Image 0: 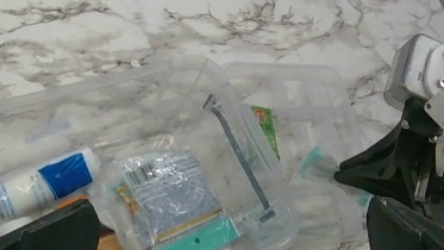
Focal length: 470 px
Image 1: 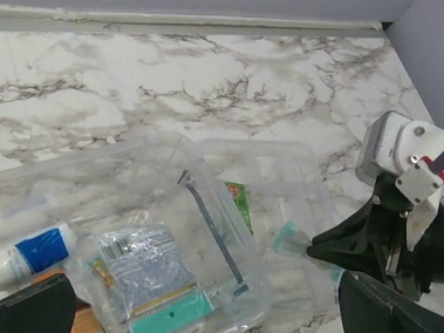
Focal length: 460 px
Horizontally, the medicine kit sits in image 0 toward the left.
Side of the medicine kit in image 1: left.
